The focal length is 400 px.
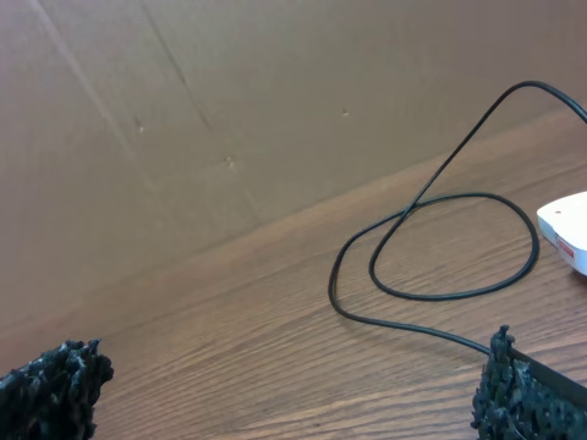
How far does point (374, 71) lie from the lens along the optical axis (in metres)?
0.553

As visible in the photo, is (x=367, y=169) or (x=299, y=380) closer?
(x=299, y=380)

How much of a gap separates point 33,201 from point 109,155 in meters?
0.173

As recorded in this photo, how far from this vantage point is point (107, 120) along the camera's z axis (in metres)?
0.606

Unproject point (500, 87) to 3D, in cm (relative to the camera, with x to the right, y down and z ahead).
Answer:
(29.1, -18.6, 55.2)

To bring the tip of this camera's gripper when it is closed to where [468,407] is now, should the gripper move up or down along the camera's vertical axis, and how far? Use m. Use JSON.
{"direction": "down", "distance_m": 0.088}

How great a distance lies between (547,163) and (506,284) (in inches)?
8.13

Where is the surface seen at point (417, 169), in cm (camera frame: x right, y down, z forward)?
(18.4, -7.5, 58.7)

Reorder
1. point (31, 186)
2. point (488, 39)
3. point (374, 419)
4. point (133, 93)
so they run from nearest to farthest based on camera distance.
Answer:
point (374, 419) → point (488, 39) → point (133, 93) → point (31, 186)

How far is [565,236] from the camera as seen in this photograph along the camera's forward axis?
0.276 meters

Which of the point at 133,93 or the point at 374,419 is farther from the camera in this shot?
the point at 133,93

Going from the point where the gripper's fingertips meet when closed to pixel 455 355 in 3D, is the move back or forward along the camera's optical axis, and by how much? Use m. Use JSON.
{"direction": "forward", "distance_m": 0.200}

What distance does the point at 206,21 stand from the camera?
537 mm

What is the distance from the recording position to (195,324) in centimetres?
49.3

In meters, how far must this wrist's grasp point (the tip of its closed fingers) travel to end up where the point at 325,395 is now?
0.246

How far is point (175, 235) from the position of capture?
689 mm

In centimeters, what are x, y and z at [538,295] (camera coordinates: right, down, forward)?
(19.1, 5.9, 30.7)

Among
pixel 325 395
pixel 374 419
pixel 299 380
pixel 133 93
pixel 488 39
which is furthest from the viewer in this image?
pixel 133 93

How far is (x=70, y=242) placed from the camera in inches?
27.87

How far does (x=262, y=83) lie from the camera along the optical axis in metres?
0.570

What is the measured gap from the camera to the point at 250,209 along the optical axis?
2.162 ft

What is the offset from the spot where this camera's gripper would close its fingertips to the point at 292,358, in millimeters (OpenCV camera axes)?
(0, 94, 272)

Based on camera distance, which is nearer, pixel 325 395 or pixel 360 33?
pixel 325 395

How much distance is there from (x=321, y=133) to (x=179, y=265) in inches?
12.81

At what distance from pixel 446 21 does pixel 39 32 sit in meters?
0.564

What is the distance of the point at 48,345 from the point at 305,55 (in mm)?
604

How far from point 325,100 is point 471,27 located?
0.214 meters
